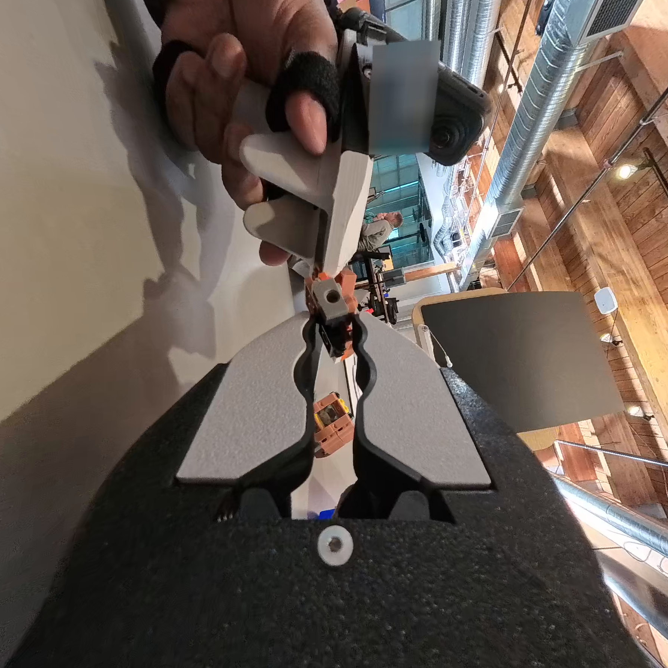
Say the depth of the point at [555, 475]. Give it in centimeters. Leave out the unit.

438

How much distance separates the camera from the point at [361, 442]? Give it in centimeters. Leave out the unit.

7

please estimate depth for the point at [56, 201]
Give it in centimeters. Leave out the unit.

10

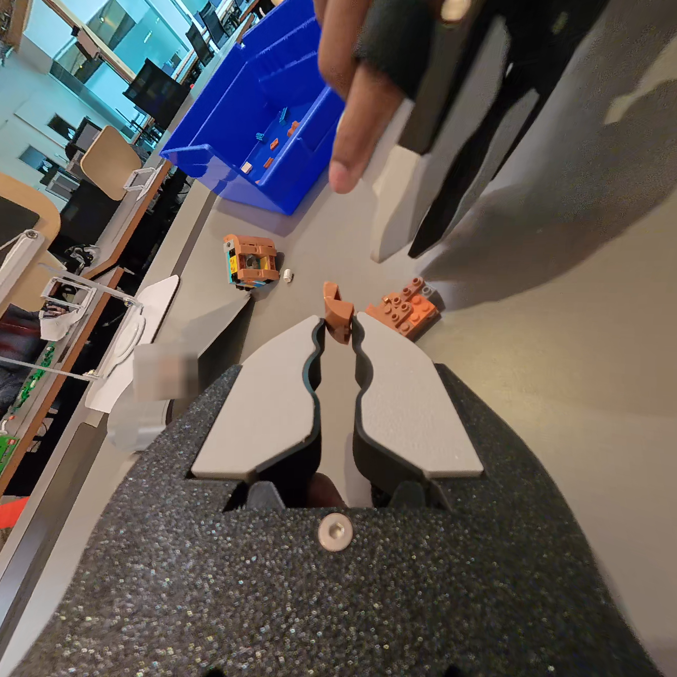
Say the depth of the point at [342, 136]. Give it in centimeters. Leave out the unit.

12

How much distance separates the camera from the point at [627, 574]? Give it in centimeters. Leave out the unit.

9

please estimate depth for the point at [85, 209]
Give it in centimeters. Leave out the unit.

197

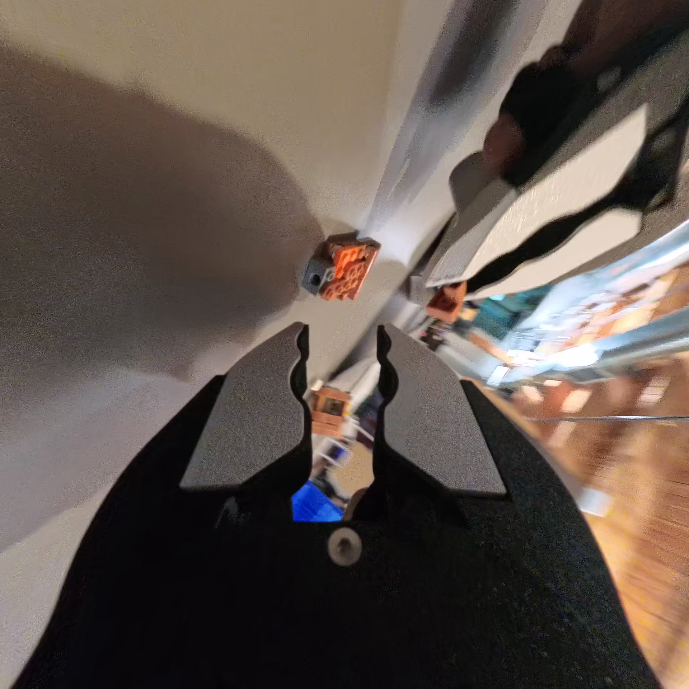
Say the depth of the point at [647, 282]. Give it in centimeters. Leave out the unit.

492

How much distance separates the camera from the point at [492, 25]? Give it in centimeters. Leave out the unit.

14

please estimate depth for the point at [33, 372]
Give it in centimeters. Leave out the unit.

7

